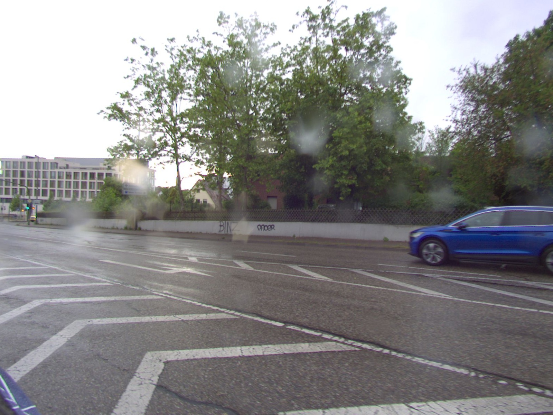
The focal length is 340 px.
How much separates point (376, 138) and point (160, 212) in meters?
18.8

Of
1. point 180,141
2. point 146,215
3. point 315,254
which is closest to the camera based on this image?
point 315,254

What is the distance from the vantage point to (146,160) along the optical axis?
2772 centimetres

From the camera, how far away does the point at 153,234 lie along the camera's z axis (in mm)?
26350

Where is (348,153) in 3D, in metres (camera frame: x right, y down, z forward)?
(3.23, -2.38, 15.57)

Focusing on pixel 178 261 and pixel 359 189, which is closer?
pixel 178 261

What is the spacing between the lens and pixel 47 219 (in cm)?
4869

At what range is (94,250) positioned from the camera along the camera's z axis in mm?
14164

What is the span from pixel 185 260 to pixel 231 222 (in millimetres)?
12675

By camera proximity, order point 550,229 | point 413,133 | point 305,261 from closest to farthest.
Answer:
point 550,229 < point 305,261 < point 413,133

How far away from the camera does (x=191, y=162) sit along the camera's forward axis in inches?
1250

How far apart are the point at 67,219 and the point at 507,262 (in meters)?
46.0

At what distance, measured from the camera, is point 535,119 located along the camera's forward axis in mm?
12945

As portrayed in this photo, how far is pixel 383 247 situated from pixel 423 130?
328 inches

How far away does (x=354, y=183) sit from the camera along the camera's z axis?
16.3 m

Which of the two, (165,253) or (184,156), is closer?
(165,253)

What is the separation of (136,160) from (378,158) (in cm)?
1764

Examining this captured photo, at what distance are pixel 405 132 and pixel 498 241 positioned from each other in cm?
1045

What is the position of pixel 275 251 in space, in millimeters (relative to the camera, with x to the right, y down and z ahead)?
(-56, 1701, 13700)

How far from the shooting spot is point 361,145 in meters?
15.6

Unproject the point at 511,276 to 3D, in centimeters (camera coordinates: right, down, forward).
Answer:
(548, 157, 810)

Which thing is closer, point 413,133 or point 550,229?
point 550,229

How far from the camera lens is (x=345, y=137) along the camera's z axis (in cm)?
1569
